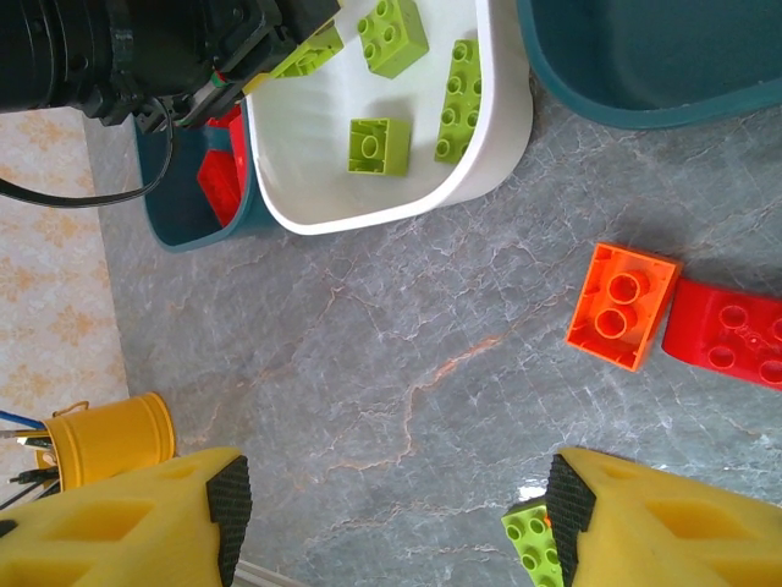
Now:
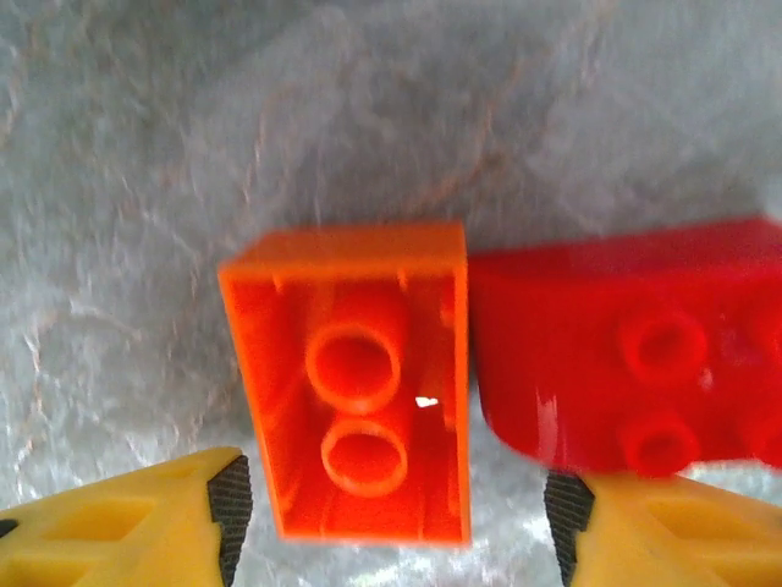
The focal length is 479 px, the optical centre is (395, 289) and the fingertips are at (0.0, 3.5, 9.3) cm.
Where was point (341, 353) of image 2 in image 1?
[620, 281]
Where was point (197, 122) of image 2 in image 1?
[602, 199]
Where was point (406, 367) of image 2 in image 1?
[640, 294]
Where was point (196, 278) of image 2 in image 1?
[571, 249]
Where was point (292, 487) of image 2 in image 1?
[578, 326]
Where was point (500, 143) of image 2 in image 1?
[711, 241]
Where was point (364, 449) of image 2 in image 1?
[612, 318]
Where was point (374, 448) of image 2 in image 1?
[616, 318]
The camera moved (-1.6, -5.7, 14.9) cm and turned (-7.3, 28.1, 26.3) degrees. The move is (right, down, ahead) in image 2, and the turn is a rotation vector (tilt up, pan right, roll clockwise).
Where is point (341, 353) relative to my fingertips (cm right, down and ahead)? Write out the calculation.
Match in image 1: (620, 281)
Lens distortion: small
Corrected for the turn = (620, 281) rotated by (7.3, -28.1, -26.3) degrees = (341, 183)
Shift in y = 183 - 353 = -170 px
Pixels from centre = 183 - 289 = -106 px
Depth = (focal length × move down - pixels from centre × move ahead) / shift = (479 × (-5.7) - (-106) × 14.9) / (-170) = (-2730.3 - (-1579.4)) / (-170) = -1150.9 / (-170) = 6.8 cm
Right of the camera = (x - centre x) × depth / focal length = (341 - 395) × 6.8 / 479 = -0.8 cm
Down from the camera = (y - centre y) × depth / focal length = (353 - 289) × 6.8 / 479 = 0.9 cm
Offset = (right, down, depth) - fingertips = (-0.8, 0.9, 6.8) - (0.0, 3.5, 9.3) = (-0.8, -2.6, -2.5) cm
Would the fingertips close on that exact spot? no
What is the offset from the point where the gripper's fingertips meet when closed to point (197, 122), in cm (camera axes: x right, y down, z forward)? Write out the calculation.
Match in image 1: (602, 199)
Lens distortion: small
Corrected for the turn = (602, 199) rotated by (7.3, -28.1, -26.3) degrees = (293, 113)
Shift in x = 293 - 197 = 96 px
Pixels from centre = 293 - 395 = -102 px
Depth = (focal length × move right - pixels from centre × move ahead) / shift = (479 × (-1.6) - (-102) × 14.9) / 96 = (-766.4 - (-1519.8)) / 96 = 753.4 / 96 = 7.8 cm
Right of the camera = (x - centre x) × depth / focal length = (197 - 395) × 7.8 / 479 = -3.2 cm
Down from the camera = (y - centre y) × depth / focal length = (122 - 289) × 7.8 / 479 = -2.7 cm
Offset = (right, down, depth) - fingertips = (-3.2, -2.7, 7.8) - (0.0, 3.5, 9.3) = (-3.2, -6.2, -1.5) cm
Would the fingertips close on that exact spot? no
